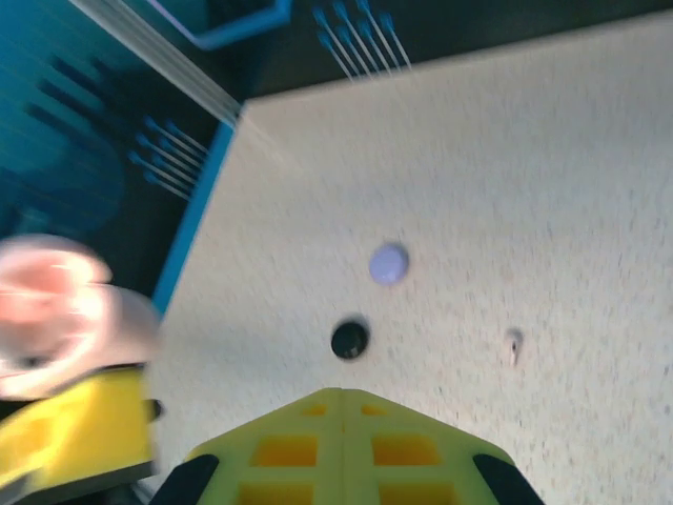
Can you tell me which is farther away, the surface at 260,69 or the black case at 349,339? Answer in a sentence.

The surface at 260,69 sits farther back.

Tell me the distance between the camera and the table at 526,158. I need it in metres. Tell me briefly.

About 0.47 m.

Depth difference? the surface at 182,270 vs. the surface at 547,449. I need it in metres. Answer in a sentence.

That's about 0.40 m.

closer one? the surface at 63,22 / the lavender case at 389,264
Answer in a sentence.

That would be the lavender case at 389,264.

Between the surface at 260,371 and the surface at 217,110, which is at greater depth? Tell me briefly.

the surface at 217,110

